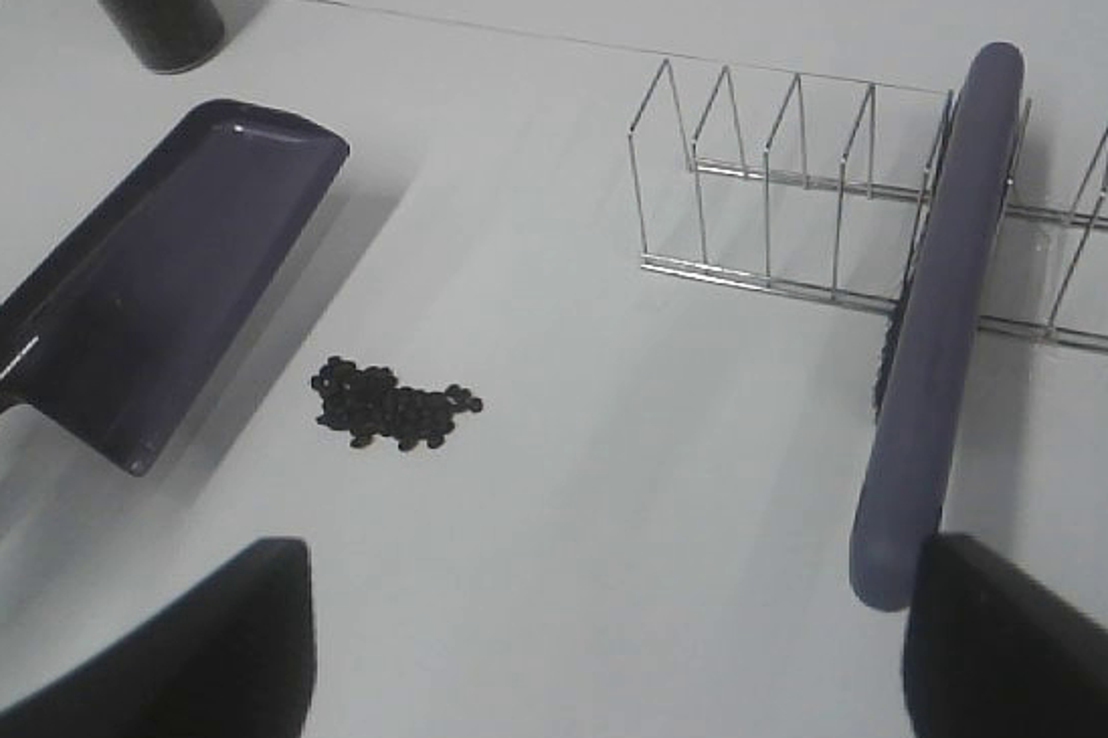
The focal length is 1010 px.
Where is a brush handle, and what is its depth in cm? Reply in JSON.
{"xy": [898, 512], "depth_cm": 35.1}
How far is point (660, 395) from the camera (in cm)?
54.3
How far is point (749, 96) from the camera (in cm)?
65.2
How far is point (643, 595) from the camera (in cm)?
48.6
